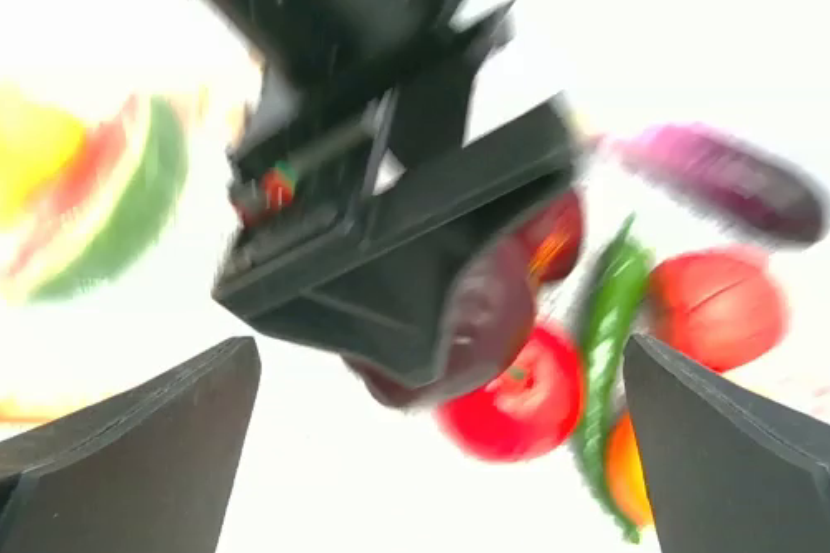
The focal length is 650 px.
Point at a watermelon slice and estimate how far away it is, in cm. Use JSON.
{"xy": [103, 214], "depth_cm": 34.4}
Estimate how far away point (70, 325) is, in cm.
37.0
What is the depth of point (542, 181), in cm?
13.7
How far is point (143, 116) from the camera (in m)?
0.378
